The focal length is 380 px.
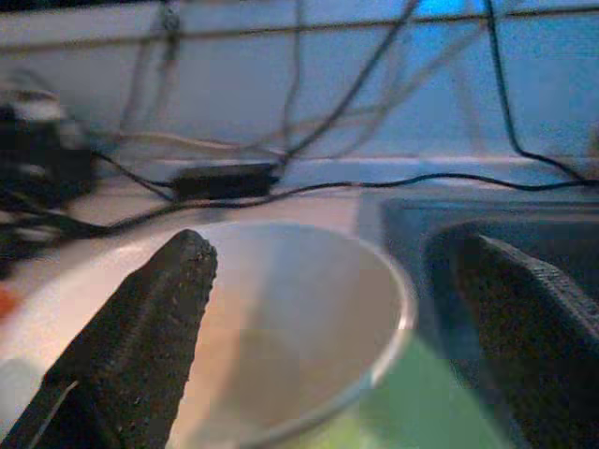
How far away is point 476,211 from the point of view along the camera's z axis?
0.434 metres

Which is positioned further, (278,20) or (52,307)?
(278,20)

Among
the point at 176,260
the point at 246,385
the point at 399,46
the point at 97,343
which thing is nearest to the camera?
the point at 97,343

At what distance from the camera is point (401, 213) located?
0.433 meters

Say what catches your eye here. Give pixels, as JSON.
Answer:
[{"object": "pale bowl", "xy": [309, 310]}]

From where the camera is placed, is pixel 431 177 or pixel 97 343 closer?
pixel 97 343

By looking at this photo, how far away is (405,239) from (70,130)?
1.503 ft

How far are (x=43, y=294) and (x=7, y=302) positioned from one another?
0.147 meters

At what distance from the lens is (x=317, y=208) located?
0.457 metres

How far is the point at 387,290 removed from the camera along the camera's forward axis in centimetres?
16.8

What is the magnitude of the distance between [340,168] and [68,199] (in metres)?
0.361

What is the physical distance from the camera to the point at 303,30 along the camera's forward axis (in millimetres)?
441

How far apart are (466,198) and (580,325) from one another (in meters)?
0.429

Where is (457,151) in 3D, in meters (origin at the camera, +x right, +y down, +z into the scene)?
(0.195, -0.096, 0.483)

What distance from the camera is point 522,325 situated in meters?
0.073

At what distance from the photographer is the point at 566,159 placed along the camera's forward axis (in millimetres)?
457

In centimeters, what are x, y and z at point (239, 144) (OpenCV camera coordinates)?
(-8.9, -11.1, 51.8)

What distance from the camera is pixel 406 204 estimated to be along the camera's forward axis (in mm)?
452
